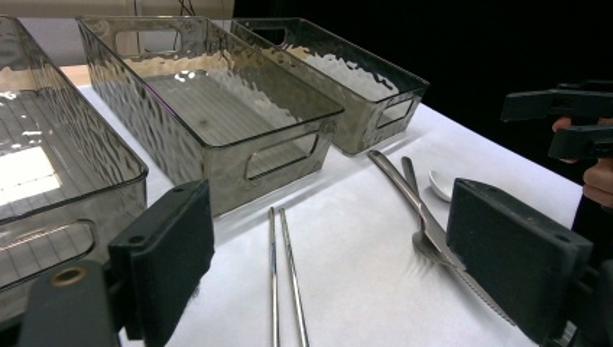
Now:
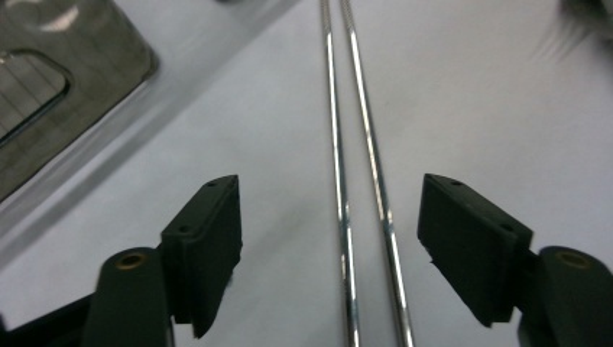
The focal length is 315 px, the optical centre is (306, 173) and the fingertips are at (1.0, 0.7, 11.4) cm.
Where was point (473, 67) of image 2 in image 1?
[369, 276]
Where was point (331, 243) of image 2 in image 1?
out of view
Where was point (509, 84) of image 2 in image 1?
[393, 290]
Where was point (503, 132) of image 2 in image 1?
[395, 322]
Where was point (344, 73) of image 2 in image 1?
[284, 271]
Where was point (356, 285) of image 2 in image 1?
out of view
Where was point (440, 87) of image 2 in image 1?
[348, 287]
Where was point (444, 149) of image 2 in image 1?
[354, 332]
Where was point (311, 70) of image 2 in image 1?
[260, 267]
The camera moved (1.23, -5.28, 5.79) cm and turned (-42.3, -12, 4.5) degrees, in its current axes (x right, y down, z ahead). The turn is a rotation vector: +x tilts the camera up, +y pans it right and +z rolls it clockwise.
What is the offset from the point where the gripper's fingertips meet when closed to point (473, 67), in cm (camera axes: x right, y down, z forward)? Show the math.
Same point in image 1: (369, 276)
Lens distortion: small
Corrected for the turn = (369, 276) rotated by (42.3, 12, -4.5) degrees = (449, 20)
Disparity in y = 20 − 67 = -47 px
Pixels from centre = 20 − 173 = -153 px
Depth = (focal length × move down − pixels from centre × move ahead) / disparity = (315 × (-5.28) − (-153) × 5.79) / (-47) = (-1663.2 − (-885.87)) / (-47) = -777.33 / (-47) = 16.5 cm
Right of the camera = (x − centre x) × depth / focal length = (473 − 306) × 16.5 / 315 = 8.7 cm
Down from the camera = (y − centre y) × depth / focal length = (67 − 173) × 16.5 / 315 = -5.6 cm
From the fingertips = (right, down, depth) − fingertips = (8.7, -5.6, 16.5) − (1.0, 0.7, 11.4) = (7.7, -6.3, 5.1) cm
Between the fingers? no
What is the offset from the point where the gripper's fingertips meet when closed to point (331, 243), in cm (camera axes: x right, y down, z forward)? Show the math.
Same point in image 1: out of view, so can't triangulate
Depth ≈ 15.9 cm
Right of the camera = (x − centre x) × depth / focal length = (331 − 306) × 15.9 / 315 = 1.3 cm
Down from the camera = (y − centre y) × depth / focal length = (243 − 173) × 15.9 / 315 = 3.5 cm
From the fingertips = (right, down, depth) − fingertips = (1.3, 3.5, 15.9) − (1.0, 0.7, 11.4) = (0.3, 2.8, 4.5) cm
Between the fingers? no
